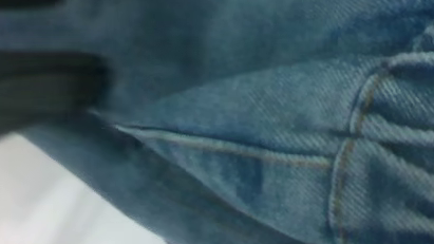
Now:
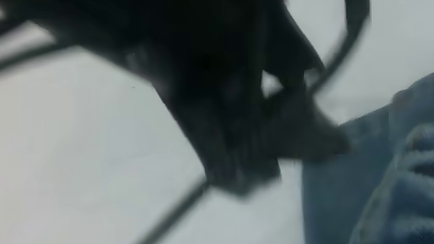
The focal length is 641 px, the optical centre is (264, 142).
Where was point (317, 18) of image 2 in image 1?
out of view
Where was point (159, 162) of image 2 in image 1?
out of view
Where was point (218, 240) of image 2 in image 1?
out of view
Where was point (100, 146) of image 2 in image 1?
out of view
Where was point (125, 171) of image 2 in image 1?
out of view
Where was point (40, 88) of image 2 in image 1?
out of view
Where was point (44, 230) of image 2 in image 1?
out of view
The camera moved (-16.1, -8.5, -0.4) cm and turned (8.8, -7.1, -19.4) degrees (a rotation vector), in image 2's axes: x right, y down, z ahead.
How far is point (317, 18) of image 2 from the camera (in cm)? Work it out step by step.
In image 1: out of view, so can't triangulate
Estimated depth ≈ 49.3 cm
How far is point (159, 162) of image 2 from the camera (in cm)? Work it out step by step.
In image 1: out of view, so can't triangulate
Estimated depth ≈ 53.9 cm
